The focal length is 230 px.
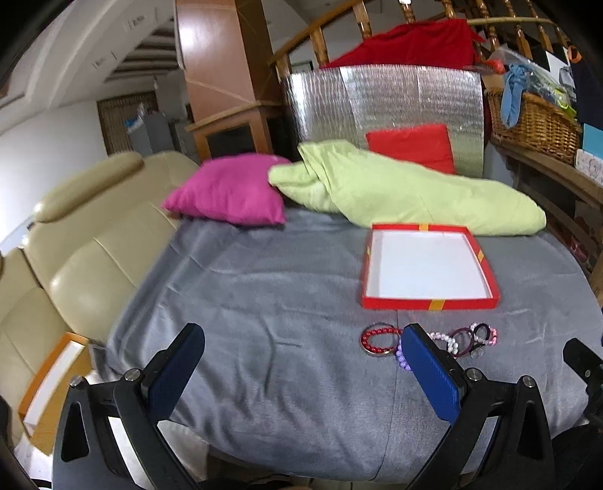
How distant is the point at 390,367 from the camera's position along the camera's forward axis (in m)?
0.288

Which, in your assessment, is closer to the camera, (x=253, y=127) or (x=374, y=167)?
(x=374, y=167)

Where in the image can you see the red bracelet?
(378, 339)

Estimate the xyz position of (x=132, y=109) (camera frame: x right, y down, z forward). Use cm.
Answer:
(-329.6, -291.7, 286.3)

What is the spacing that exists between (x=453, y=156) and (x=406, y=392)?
1116 millimetres

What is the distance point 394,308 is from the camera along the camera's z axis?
37.3 cm

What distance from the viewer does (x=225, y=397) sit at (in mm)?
290

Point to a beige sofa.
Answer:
(75, 241)

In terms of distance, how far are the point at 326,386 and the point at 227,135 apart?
1133mm

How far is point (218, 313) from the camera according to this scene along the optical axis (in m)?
0.442

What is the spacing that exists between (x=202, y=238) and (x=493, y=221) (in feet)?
2.773

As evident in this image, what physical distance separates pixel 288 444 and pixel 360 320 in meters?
0.228

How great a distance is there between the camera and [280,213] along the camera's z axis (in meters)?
0.673

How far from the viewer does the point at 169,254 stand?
612 millimetres

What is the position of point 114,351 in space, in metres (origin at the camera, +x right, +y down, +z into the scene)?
(-0.414, 0.206, 0.357)

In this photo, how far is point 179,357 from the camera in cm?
8.3

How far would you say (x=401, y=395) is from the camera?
24.8 centimetres

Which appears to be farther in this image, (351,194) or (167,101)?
(167,101)

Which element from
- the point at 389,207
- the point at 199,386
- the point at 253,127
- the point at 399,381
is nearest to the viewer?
the point at 399,381
